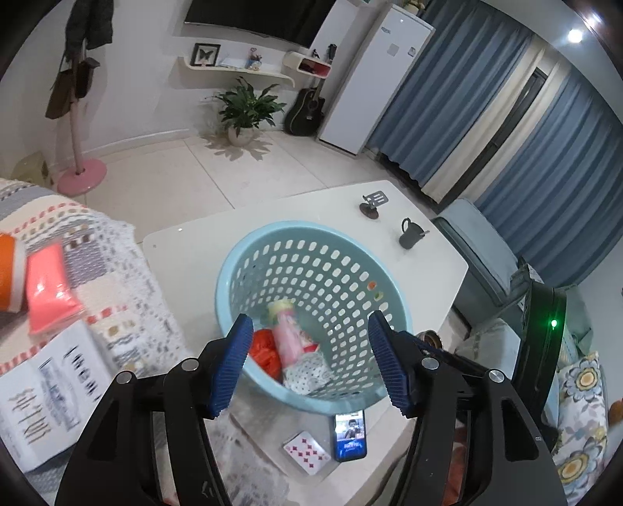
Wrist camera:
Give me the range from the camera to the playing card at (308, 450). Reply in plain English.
About 13.7 in.
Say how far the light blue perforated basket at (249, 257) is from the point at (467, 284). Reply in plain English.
Looks like 55.7 in.
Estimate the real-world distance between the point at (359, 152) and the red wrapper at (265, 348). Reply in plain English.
About 94.0 in, straight-line.
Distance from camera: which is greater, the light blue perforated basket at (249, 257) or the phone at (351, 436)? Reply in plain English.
The phone lies farther out.
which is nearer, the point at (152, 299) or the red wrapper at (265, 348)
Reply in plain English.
the point at (152, 299)
